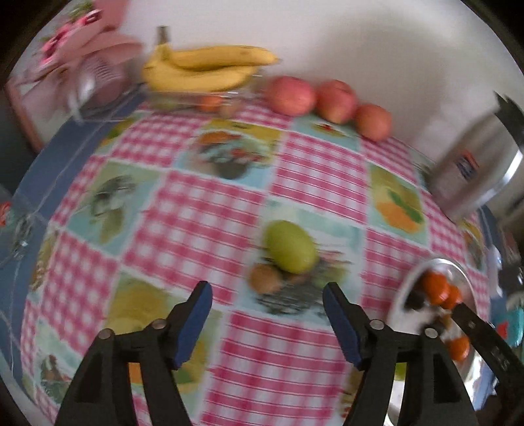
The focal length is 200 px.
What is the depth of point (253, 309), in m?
0.169
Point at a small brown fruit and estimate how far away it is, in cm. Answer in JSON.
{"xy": [264, 278], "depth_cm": 16.4}
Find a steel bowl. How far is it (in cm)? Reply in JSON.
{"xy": [436, 262], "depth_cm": 17.6}
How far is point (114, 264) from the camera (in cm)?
16.3
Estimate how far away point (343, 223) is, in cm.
21.6
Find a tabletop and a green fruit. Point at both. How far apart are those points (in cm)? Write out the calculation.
Tabletop: at (210, 203), depth ≈ 20.7 cm
Green fruit: at (291, 246), depth ≈ 16.3 cm
Difference in the image plane ≈ 9.1 cm
Depth difference = 20.7 − 16.3 = 4.4 cm
Distance = √(difference in the image plane² + depth difference²) = √(9.1² + 4.4²) = 10.1 cm
